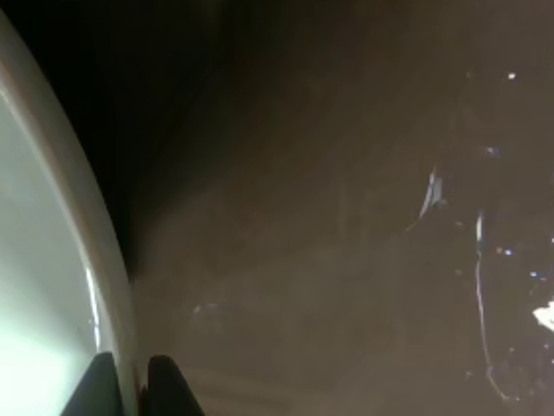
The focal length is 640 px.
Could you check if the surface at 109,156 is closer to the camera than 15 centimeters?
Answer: Yep
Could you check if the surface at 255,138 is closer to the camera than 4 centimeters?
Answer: Nope
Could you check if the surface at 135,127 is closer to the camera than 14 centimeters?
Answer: Yep
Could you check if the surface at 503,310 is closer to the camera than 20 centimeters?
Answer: Yep
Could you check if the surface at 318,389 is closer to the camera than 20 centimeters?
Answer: Yep
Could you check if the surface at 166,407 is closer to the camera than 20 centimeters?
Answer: Yep
